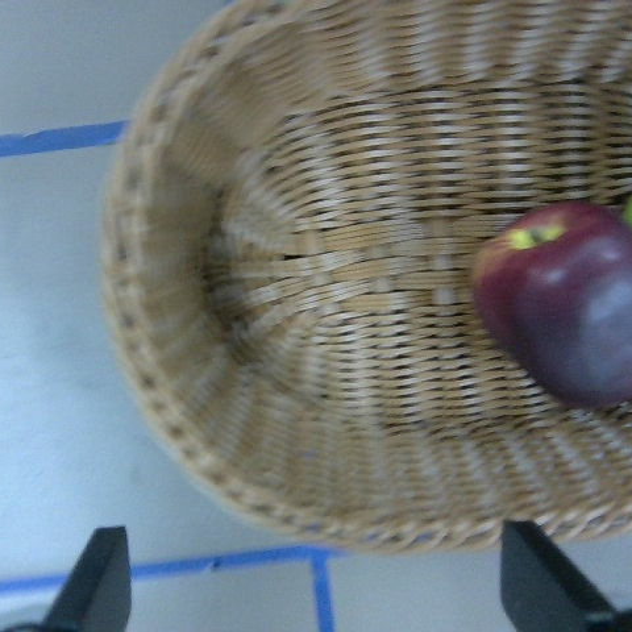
1. Seen from the wrist camera, if the apple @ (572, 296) were carried over to a box held by the gripper, which way would the apple move, right or left? Return JSON.
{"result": "left"}
2. If this photo were printed and then turned round through a half circle, which side would the apple be on, left or right? Return JSON.
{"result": "left"}
